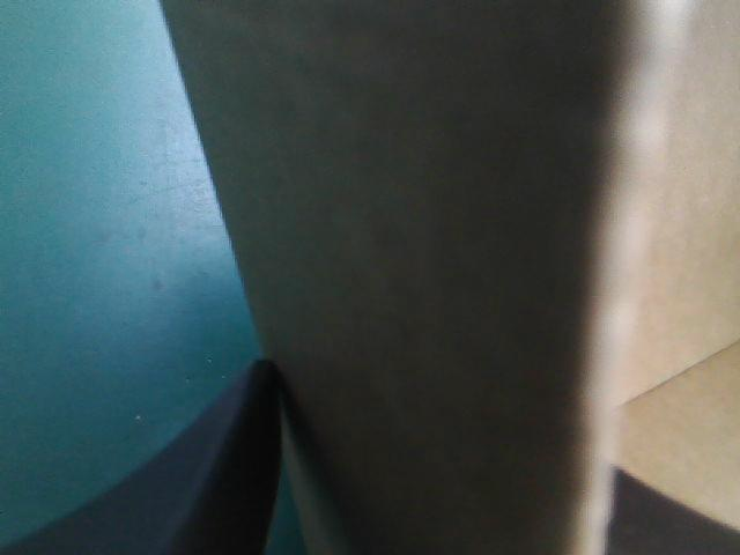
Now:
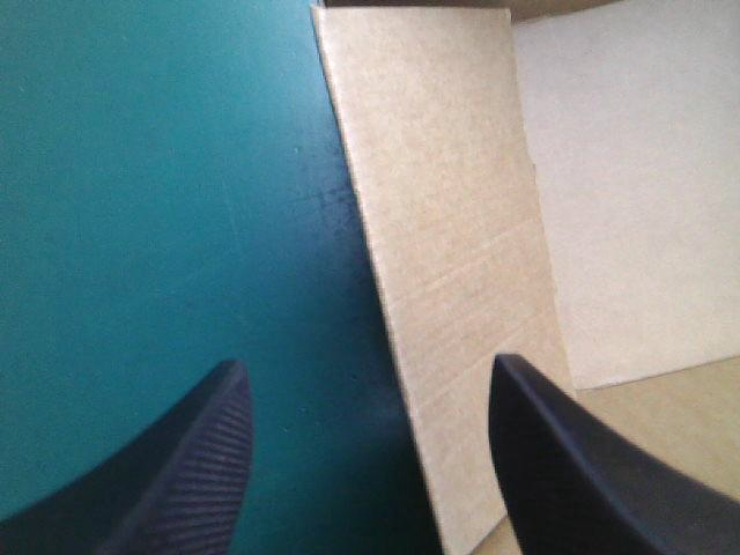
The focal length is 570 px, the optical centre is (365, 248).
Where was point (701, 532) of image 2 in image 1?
on the gripper
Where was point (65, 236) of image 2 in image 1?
out of view
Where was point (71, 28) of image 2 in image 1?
out of view
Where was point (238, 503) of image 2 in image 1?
on the gripper
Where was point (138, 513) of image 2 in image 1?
on the gripper
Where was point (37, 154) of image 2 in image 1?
out of view
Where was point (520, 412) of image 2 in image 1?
on the gripper
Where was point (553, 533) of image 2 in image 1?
on the gripper
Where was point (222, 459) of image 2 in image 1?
on the gripper
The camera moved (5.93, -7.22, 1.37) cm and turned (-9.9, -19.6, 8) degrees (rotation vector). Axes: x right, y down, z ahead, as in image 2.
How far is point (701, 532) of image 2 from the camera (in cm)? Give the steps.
Match in image 1: it moves with the camera, so can't triangulate
Depth by eye ≈ 6.0 cm
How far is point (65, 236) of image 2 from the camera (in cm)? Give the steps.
Match in image 1: out of view, so can't triangulate
Depth by eye ≈ 28.2 cm
